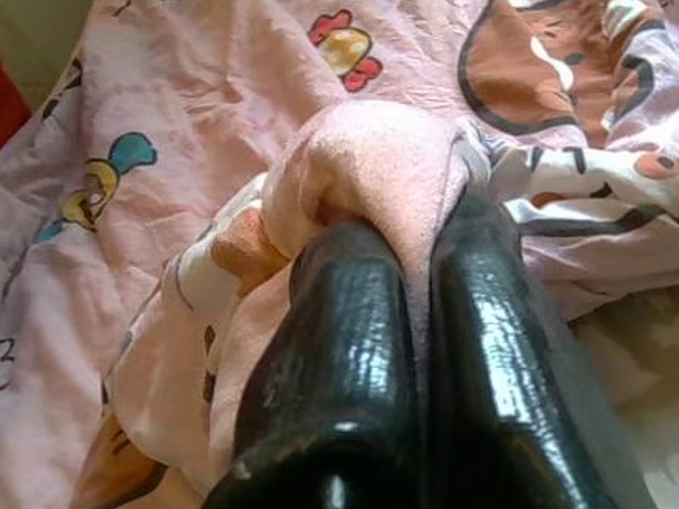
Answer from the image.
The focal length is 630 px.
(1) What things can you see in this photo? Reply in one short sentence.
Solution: I can see two gripper fingers and some crumpled bedding printed with cartoon pictures.
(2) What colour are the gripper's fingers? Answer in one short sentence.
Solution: The gripper's fingers are black.
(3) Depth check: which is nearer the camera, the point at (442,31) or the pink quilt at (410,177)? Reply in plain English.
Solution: Out of the point at (442,31) and the pink quilt at (410,177), closest to the camera is the pink quilt at (410,177).
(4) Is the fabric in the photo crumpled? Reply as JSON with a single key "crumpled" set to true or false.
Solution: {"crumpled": true}
